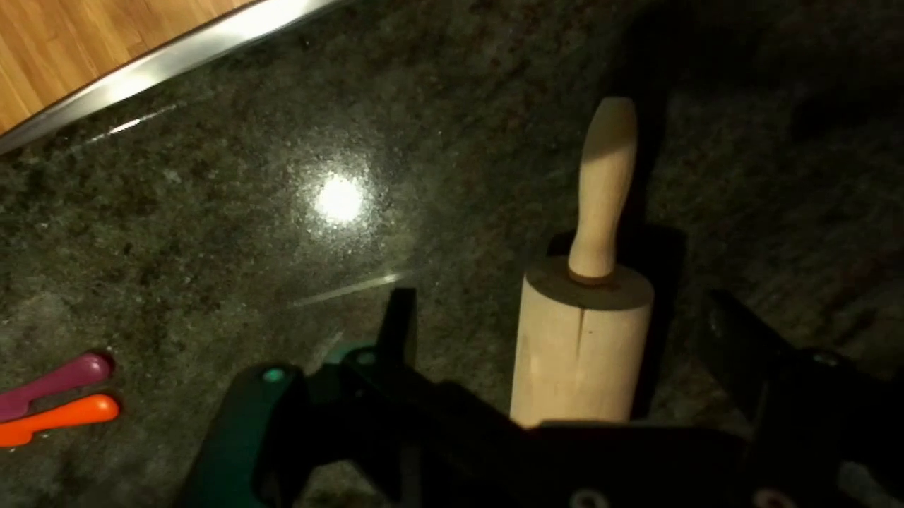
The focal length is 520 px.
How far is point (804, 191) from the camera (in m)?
0.256
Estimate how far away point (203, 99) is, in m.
0.285
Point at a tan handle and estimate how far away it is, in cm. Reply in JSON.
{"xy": [610, 143], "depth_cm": 24.0}
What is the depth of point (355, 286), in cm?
31.7
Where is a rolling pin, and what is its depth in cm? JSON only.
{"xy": [585, 295], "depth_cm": 24.3}
